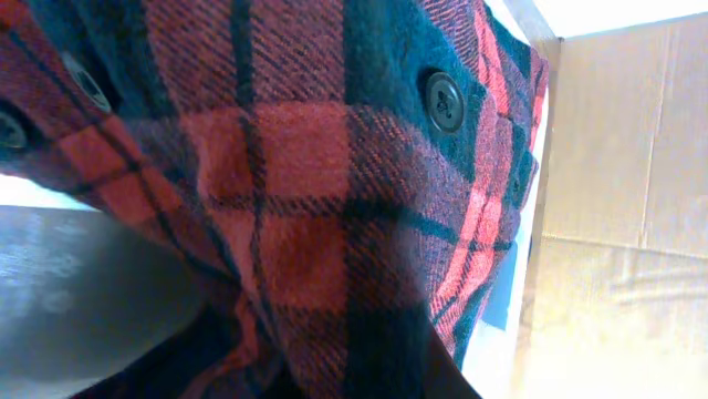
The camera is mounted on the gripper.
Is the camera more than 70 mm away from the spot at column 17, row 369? Yes.
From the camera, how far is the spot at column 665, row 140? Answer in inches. 24.7 in.
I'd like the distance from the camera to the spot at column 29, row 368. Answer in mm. 145 mm.
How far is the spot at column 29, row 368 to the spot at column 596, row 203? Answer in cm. 81.4 cm.
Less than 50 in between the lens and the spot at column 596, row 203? Yes.
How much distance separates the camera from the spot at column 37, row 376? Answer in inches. 5.8 in.
